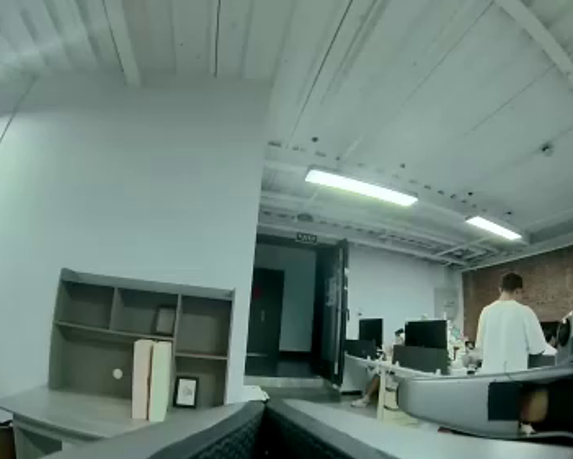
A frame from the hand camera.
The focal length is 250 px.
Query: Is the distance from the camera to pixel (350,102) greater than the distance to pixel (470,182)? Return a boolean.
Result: False
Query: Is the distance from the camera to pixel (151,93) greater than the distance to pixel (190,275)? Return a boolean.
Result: True
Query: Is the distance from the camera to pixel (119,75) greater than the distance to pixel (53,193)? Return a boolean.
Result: True
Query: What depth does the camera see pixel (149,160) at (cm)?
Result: 132 centimeters.
